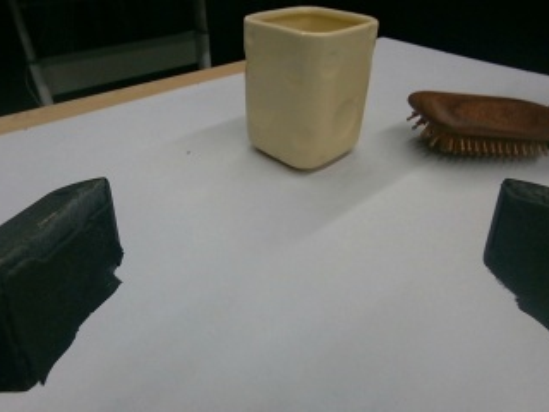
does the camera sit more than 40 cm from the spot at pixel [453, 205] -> nope
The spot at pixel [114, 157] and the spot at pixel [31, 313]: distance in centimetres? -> approximately 29.3 cm
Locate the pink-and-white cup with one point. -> I can't spot any pink-and-white cup.
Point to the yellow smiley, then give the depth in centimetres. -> I'd need a view that shows the yellow smiley, and this one doesn't.
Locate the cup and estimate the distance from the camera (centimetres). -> [307, 81], 26.0 cm
